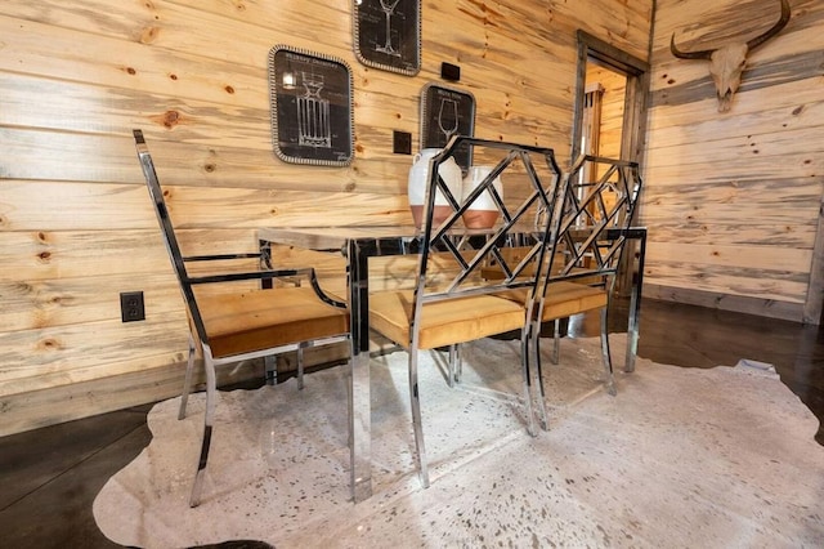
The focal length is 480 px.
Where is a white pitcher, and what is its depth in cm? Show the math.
Pixel: (421, 183)
Edges: (420, 227), (438, 148)
Apparent size = √((438 - 420)² + (227 - 148)²) = 81 px
True size ≈ 31.1 cm
Depth = focal length · true size / apparent size = 480 · 31.1 / 81 = 184.3 cm
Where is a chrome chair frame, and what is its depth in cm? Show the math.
Pixel: (198, 320)
Edges: (142, 132), (198, 503)
Apparent size = √((198 - 142)² + (503 - 132)²) = 375 px
True size ≈ 100.2 cm
Depth = focal length · true size / apparent size = 480 · 100.2 / 375 = 128.3 cm
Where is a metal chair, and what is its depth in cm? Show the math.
Pixel: (240, 311)
Edges: (137, 130), (350, 411)
Apparent size = √((350 - 137)² + (411 - 130)²) = 353 px
True size ≈ 106.3 cm
Depth = focal length · true size / apparent size = 480 · 106.3 / 353 = 144.5 cm
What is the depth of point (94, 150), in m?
1.737
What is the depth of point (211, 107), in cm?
193.1
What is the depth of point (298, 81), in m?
2.089
